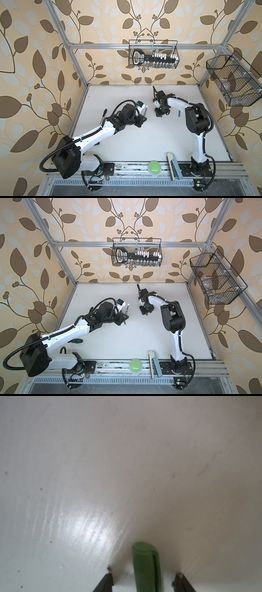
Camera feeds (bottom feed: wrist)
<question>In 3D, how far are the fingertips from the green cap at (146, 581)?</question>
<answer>around 0.011 m</answer>
